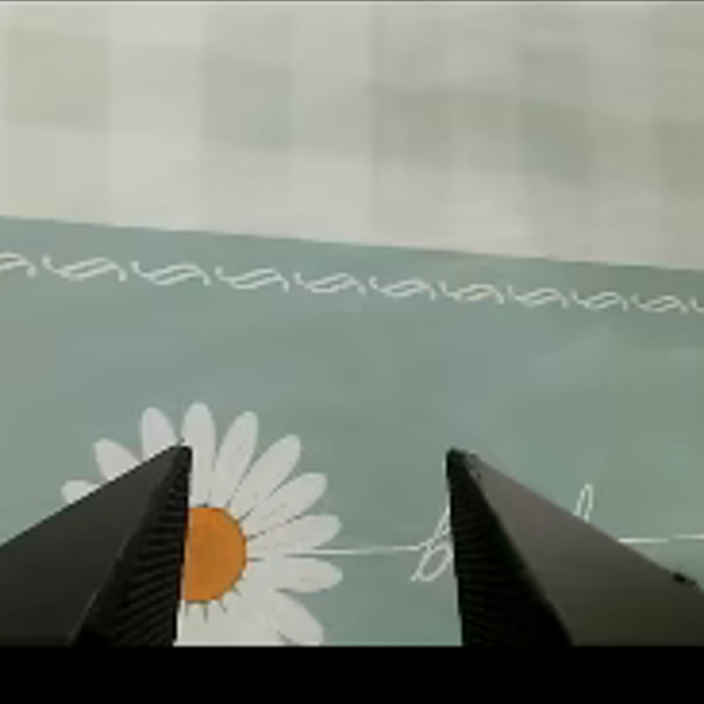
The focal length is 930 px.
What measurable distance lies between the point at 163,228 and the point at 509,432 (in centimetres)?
17.8

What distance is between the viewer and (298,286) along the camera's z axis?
0.39m

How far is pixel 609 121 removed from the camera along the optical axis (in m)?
0.46

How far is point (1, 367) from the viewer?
0.35m

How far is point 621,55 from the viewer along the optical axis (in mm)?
464

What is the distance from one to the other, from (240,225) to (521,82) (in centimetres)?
15.9

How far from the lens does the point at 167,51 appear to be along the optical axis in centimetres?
38.3

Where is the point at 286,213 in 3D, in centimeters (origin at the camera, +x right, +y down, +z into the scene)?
(-2.8, -5.9, 39.5)

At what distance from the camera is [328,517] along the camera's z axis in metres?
0.39

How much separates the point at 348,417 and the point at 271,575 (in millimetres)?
72

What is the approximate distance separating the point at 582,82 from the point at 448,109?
7.7 cm

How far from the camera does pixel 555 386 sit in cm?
43.1

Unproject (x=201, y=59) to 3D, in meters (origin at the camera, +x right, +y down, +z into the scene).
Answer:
(-0.063, -0.124, 0.388)

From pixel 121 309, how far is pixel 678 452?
0.27 meters

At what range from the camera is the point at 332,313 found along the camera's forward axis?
39.7 cm

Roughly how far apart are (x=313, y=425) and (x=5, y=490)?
0.12 m

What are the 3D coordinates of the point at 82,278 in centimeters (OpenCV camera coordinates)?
(-10.6, -2.9, 36.1)

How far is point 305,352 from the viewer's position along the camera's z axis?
0.39 m
